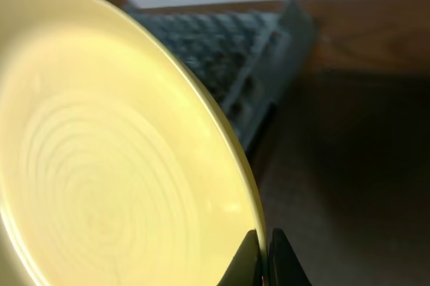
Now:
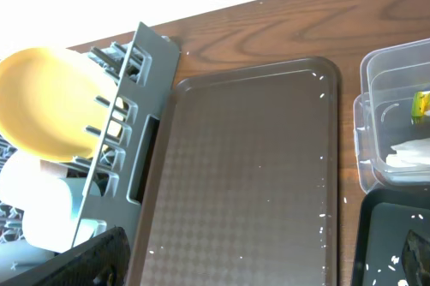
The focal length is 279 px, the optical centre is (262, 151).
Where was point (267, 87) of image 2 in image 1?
[423, 105]
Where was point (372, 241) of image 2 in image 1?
out of view
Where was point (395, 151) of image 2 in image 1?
out of view
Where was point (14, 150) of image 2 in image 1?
hidden
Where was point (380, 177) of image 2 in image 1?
out of view
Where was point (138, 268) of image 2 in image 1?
hidden
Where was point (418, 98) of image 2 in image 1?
out of view
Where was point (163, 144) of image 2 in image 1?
[276, 134]
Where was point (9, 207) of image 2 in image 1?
hidden
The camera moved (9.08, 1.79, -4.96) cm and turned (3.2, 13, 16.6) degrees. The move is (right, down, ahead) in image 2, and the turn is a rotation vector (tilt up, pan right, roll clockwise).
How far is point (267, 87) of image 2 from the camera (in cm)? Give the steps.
In image 1: (423, 105)
Lens distortion: small
Corrected for the turn = (423, 105) rotated by (-3.2, -13, -16.6) degrees = (332, 93)
Shift in x = 332 - 267 = 65 px
Pixels from centre = 332 - 262 = 70 px
Depth = (focal length * move right - pixels from centre * move ahead) / shift = (279 * 9.08 - 70 * (-4.96)) / 65 = (2533.32 - (-347.2)) / 65 = 2880.52 / 65 = 44.3 cm
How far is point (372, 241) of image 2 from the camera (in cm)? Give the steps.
In image 1: out of view, so can't triangulate
Depth by eye ~ 31.6 cm
